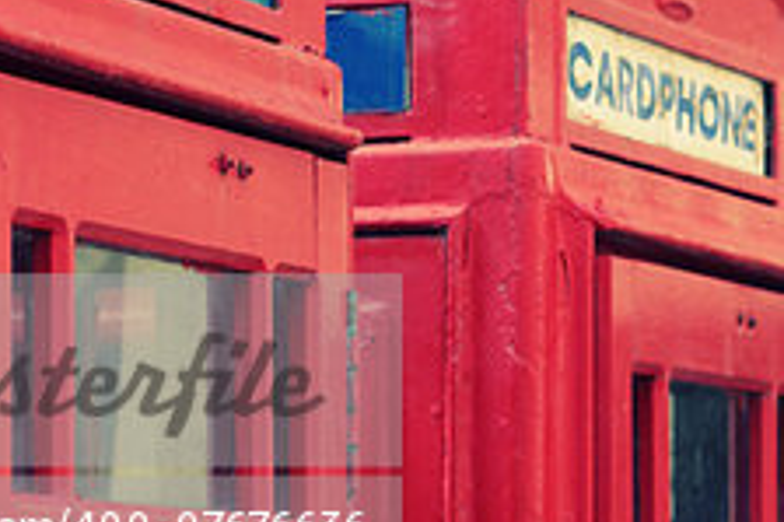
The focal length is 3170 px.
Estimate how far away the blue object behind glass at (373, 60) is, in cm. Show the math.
Edge pixels: (368, 7), (368, 115)
Real size ≈ 11.9 cm
Apparent size = 115 - 7 = 108 px
Distance from the camera = focal length * real size / apparent size = 3170 * 11.9 / 108 = 349.3 cm
